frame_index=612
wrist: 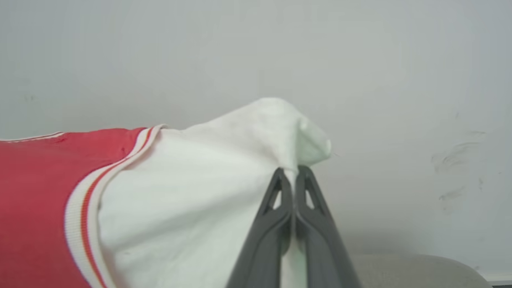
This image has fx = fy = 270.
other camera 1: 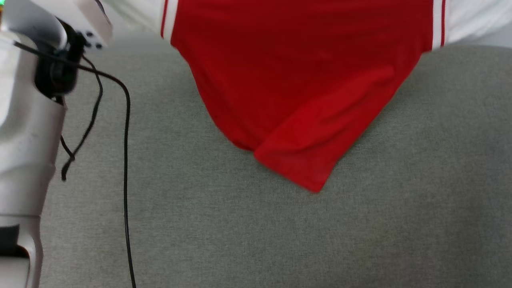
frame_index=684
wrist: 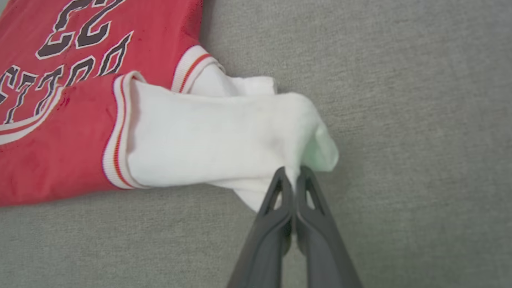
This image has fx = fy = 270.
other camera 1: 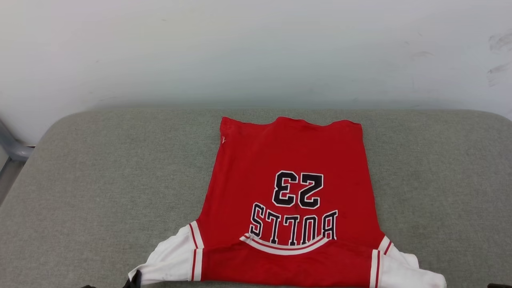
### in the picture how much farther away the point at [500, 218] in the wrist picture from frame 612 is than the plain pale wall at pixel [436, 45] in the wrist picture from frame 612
12.9 cm

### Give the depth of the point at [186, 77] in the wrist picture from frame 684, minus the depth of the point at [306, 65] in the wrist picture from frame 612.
-23.9 cm

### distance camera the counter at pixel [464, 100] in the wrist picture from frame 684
12.9 cm

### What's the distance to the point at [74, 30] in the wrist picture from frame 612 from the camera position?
42.4 cm

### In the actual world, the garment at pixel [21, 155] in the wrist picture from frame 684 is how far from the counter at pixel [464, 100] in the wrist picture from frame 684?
29.4 cm

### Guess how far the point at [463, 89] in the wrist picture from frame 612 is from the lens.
39.6 cm

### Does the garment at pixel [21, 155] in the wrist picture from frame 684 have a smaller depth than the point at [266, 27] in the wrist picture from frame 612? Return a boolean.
true

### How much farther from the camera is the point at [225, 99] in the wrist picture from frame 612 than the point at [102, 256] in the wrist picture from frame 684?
27.4 cm

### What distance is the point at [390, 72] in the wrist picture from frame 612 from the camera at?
39.9 cm

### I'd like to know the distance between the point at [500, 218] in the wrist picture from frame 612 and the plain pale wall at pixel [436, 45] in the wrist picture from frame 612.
42.3 cm

